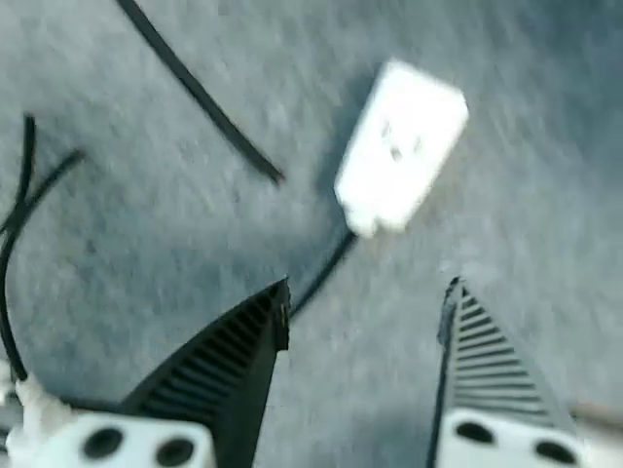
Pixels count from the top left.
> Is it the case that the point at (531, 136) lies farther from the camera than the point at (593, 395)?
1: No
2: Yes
1
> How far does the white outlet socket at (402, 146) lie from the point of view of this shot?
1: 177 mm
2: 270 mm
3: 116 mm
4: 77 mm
1
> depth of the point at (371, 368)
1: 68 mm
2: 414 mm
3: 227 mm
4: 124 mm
3
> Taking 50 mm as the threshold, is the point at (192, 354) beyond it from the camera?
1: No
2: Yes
2
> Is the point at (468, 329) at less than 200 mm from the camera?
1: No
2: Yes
2
